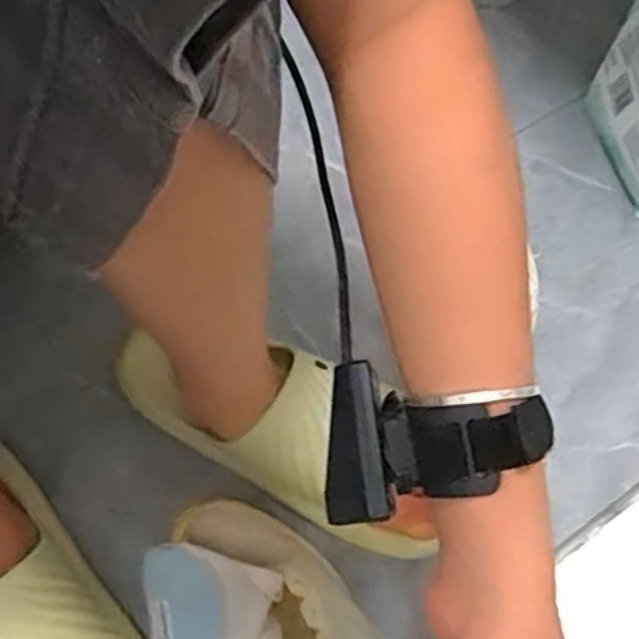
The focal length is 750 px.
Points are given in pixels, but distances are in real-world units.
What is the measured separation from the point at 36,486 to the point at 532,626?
1.252 feet

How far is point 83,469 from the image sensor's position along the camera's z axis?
0.554 meters

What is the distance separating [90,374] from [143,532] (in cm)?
13.0

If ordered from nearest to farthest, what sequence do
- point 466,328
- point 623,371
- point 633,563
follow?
point 466,328 < point 623,371 < point 633,563

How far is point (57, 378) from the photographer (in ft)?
1.888

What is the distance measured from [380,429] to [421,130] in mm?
121

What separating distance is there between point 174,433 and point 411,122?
32.9 cm

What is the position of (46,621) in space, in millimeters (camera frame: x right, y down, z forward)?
(-158, 176, 429)

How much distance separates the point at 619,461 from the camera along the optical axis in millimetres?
503

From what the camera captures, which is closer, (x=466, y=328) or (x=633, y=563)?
(x=466, y=328)

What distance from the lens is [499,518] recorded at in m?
0.276

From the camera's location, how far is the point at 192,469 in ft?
1.856

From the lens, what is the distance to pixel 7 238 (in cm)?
58.6

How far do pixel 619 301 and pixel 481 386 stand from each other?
352 mm

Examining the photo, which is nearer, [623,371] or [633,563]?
[623,371]

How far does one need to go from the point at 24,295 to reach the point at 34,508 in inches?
6.60

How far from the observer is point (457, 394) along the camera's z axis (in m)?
0.283

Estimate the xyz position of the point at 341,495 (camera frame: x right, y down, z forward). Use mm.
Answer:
(10, 77, 316)

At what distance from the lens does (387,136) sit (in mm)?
288

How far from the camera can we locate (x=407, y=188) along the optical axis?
28.7cm

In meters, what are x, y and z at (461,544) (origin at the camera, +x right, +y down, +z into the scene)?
(0.057, 0.090, 0.288)

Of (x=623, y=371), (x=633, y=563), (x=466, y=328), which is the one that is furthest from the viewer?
(x=633, y=563)

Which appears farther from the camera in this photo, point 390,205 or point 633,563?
point 633,563
